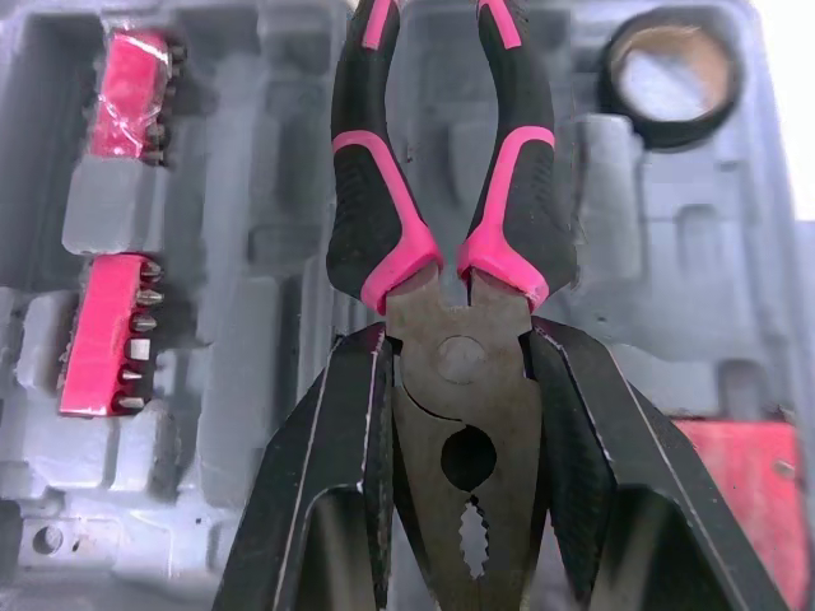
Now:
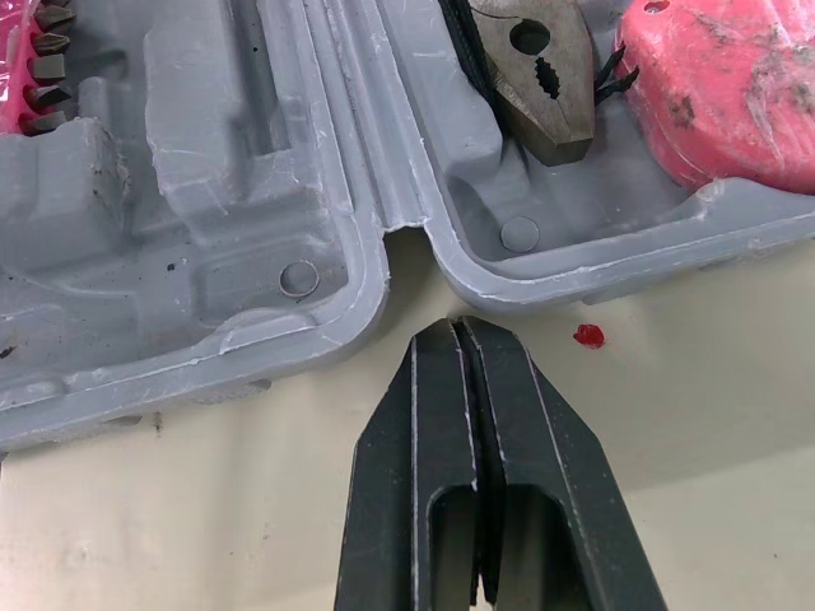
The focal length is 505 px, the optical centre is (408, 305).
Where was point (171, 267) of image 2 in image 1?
[198, 521]
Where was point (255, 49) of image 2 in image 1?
[294, 351]
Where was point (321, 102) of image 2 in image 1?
hidden
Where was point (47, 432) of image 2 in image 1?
out of view
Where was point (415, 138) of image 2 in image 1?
hidden
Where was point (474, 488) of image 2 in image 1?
on the gripper
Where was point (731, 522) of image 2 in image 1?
out of view
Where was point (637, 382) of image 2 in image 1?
out of view
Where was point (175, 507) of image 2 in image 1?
out of view
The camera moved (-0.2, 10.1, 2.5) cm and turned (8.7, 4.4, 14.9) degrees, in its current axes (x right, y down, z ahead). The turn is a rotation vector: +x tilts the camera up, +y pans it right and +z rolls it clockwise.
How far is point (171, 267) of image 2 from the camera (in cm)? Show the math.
In image 1: (198, 521)
Lens distortion: small
With the camera's turn undone = (198, 521) rotated by (-8.7, -4.4, -14.9) degrees = (212, 688)
Disparity in y = 688 − 267 = 421 px
Pixels from centre = 688 − 305 = 383 px
Depth = (focal length × move down − pixels from centre × move ahead) / disparity = (505 × 10.1 − 383 × 2.5) / 421 = (5100.5 − 957.5) / 421 = 4143 / 421 = 9.8 cm
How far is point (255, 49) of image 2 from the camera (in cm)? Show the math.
In image 1: (294, 351)
Lens distortion: small
With the camera's turn undone = (294, 351) rotated by (-8.7, -4.4, -14.9) degrees = (275, 466)
Disparity in y = 466 − 49 = 417 px
Pixels from centre = 466 − 305 = 161 px
Depth = (focal length × move down − pixels from centre × move ahead) / disparity = (505 × 10.1 − 161 × 2.5) / 417 = (5100.5 − 402.5) / 417 = 4698 / 417 = 11.3 cm
